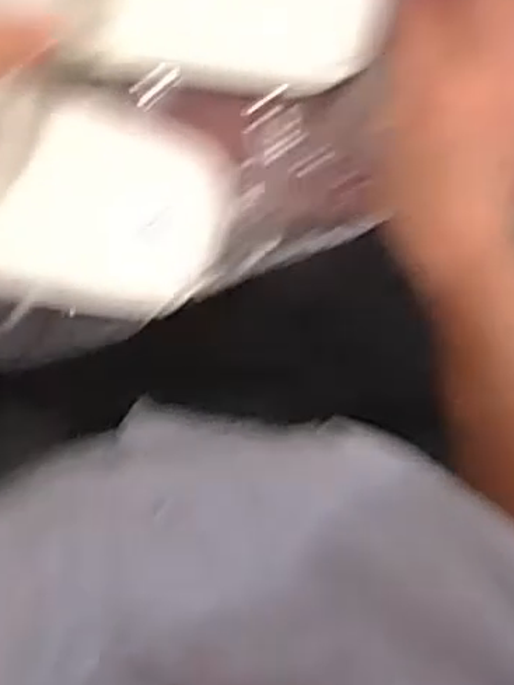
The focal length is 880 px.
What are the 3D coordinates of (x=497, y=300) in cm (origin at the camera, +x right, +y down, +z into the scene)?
(12.1, -2.2, 45.6)

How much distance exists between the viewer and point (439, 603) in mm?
277

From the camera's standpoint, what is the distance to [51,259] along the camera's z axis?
1.376 feet

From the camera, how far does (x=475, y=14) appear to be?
419 millimetres

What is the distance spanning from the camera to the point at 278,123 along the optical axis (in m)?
0.433

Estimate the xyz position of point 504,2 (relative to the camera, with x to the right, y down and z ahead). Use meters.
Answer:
(0.115, -0.159, 0.418)

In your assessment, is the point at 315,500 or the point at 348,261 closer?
the point at 315,500

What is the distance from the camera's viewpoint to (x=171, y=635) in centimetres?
26.5

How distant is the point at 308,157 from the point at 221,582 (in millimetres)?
228

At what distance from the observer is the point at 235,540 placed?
30.3 cm

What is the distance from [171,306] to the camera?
0.434 meters

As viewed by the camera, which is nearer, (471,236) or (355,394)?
(471,236)

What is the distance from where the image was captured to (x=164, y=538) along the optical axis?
30.5cm

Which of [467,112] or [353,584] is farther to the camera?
[467,112]

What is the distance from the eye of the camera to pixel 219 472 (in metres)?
0.350

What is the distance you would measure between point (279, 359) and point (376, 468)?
0.723 feet

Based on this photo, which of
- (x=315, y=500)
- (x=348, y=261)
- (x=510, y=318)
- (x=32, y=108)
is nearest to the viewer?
(x=315, y=500)

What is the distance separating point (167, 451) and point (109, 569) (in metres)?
0.098

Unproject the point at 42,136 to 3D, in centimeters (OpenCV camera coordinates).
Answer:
(-10.2, -9.8, 41.1)

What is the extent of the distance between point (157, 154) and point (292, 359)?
186 millimetres

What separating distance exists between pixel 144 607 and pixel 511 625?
111 millimetres

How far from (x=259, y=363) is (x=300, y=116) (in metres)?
0.179

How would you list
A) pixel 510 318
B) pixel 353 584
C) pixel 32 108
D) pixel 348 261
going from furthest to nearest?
pixel 348 261, pixel 510 318, pixel 32 108, pixel 353 584
